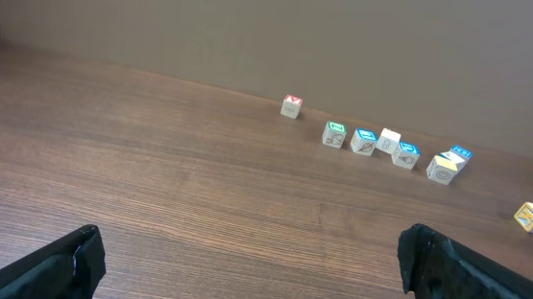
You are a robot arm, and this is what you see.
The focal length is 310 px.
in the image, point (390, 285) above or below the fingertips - Below.
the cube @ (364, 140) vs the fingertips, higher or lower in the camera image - Higher.
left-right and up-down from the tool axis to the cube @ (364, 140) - Right 6.7 inches, then down 6.3 inches.
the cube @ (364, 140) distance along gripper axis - 14.6 inches.
